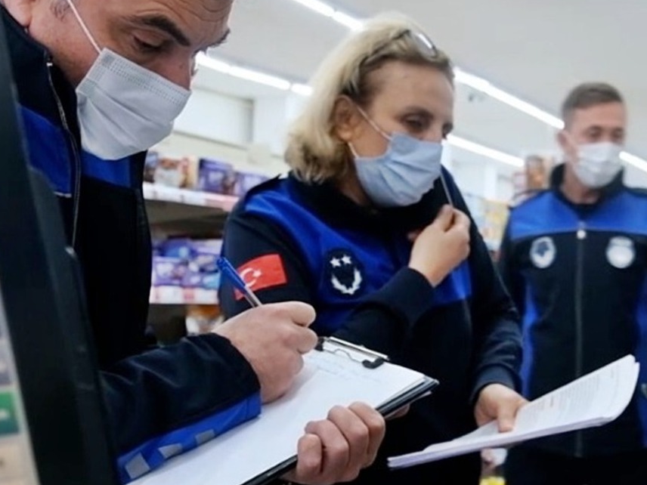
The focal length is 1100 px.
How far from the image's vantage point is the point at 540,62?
1031cm

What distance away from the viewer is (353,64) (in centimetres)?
192

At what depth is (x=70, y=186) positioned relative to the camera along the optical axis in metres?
1.23

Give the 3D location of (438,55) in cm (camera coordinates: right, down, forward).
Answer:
(20, -33, 194)

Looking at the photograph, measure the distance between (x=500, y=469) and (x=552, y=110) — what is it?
27.4ft

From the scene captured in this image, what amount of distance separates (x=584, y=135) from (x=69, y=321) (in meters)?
2.87

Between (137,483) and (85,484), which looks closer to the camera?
(85,484)

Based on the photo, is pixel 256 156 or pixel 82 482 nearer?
pixel 82 482

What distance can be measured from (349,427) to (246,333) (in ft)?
0.50

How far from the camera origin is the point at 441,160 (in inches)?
76.3

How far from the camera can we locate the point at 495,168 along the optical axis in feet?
58.6

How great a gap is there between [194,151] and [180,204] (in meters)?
0.27

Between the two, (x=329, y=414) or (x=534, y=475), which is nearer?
(x=329, y=414)

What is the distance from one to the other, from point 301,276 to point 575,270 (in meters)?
1.51

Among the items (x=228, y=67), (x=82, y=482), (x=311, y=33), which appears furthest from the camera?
(x=228, y=67)

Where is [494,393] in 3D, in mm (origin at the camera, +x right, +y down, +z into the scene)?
(262, 231, 1659)

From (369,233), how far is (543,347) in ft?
4.59

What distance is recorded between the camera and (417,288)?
1658 millimetres

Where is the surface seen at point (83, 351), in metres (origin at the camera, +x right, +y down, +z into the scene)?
(-0.12, 0.05, 0.54)

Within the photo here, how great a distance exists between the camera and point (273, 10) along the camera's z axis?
28.8 feet

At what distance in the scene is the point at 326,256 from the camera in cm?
173

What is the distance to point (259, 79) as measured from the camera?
11.9m

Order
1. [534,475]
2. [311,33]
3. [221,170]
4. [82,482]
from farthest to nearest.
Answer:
[311,33]
[221,170]
[534,475]
[82,482]
